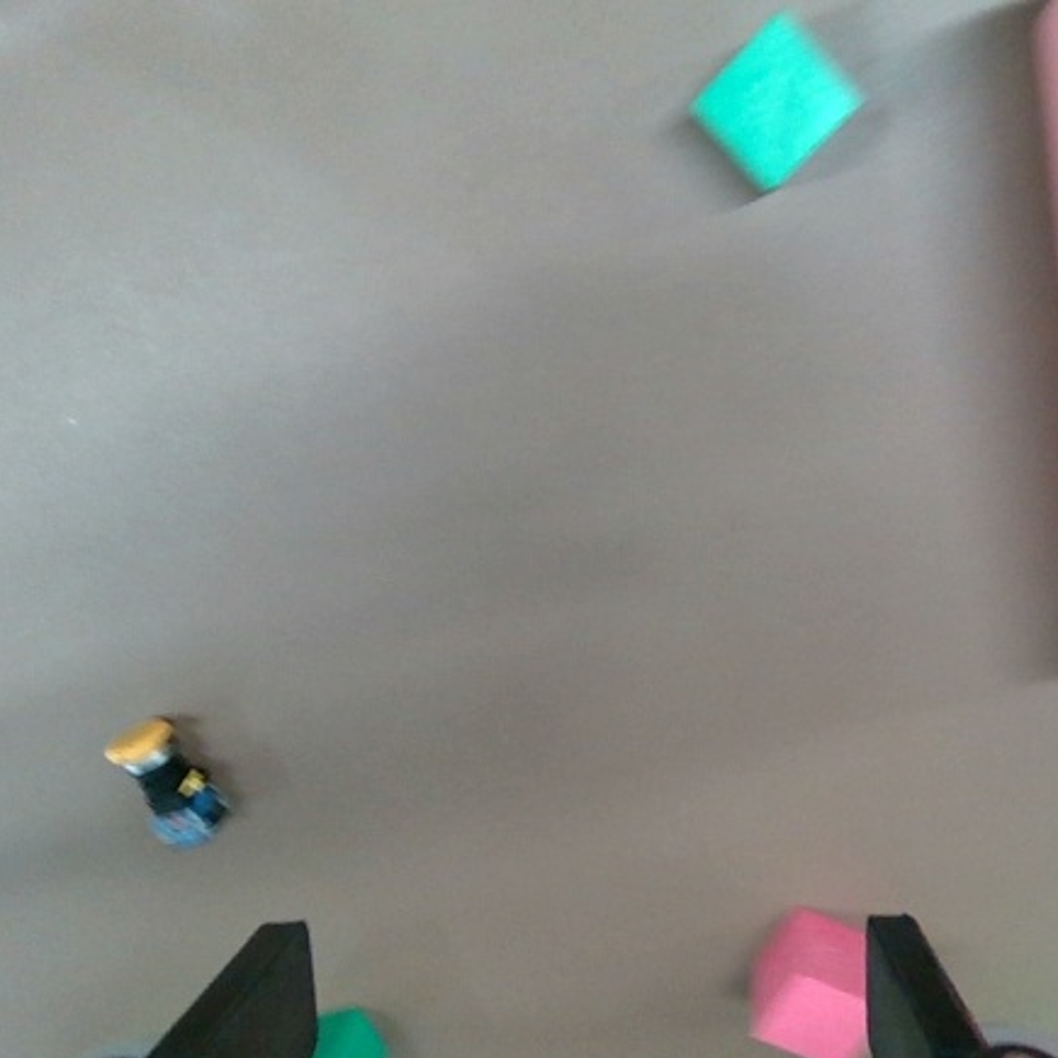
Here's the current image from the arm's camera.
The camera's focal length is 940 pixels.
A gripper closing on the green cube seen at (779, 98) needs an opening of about 54 mm.
